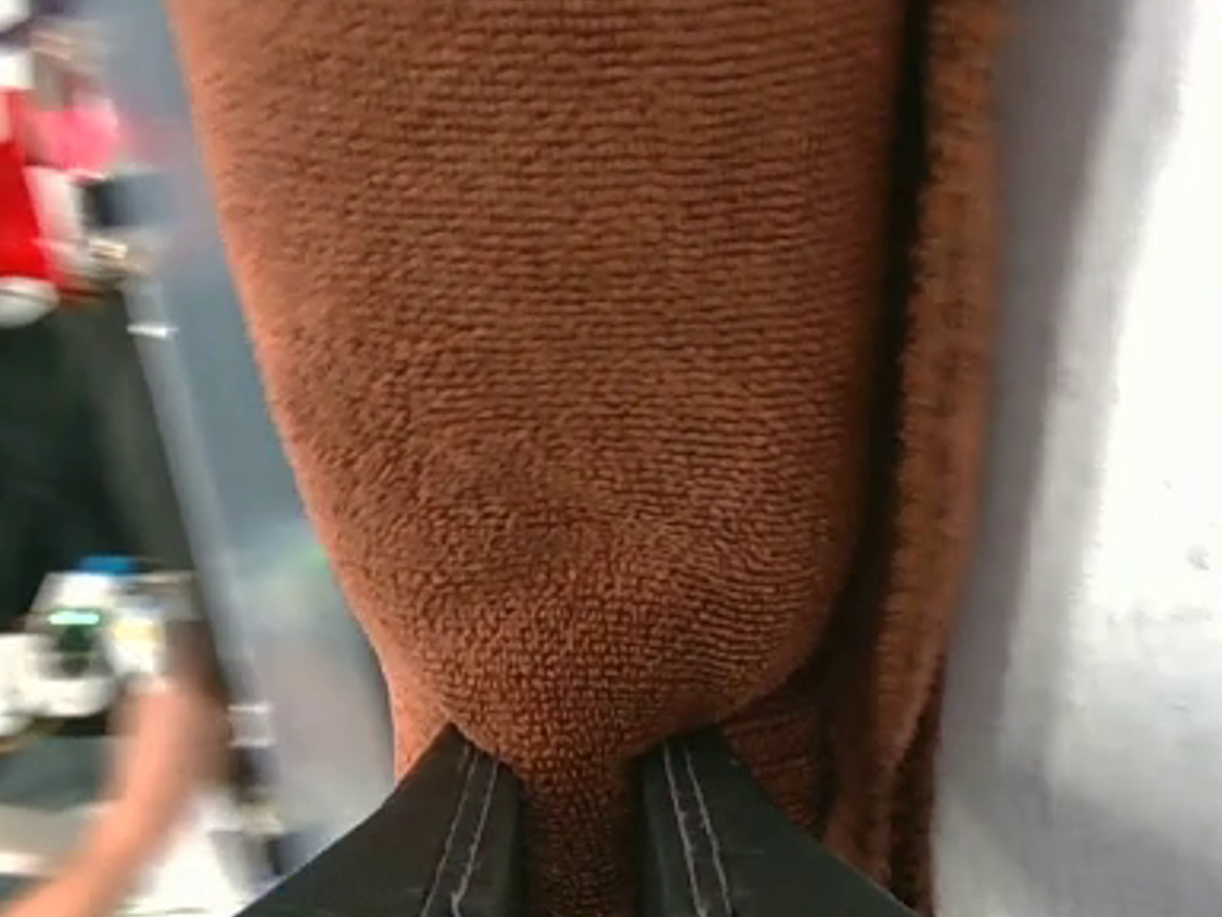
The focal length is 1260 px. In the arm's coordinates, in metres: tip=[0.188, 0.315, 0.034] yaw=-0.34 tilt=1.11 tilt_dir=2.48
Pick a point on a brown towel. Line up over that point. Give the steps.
Brown towel: at (622, 307)
Where the gripper would land: (789, 647)
Offset right in the image ≈ 0.016 m, after correcting for the viewing angle (in raw pixels, the point is left of the landing spot)
Offset up in the image ≈ 0.059 m
Image right, in the arm's axes = (cos(yaw), sin(yaw)) = (cos(-0.34), sin(-0.34)) = (0.943, -0.333)
Image up, in the arm's axes = (-sin(yaw), cos(yaw)) = (0.333, 0.943)
Move = offset right × image right + offset up × image up = 0.016 × (0.943, -0.333) + 0.059 × (0.333, 0.943) = (0.035, 0.050) m
Target = tip + move = (0.188, 0.315) + (0.035, 0.050) = (0.223, 0.365) m
Length of the move = √(0.035² + 0.050²) = 0.061 m
Lined up before moving (within 0.02 m)? 0.061 ≥ 0.02, so no
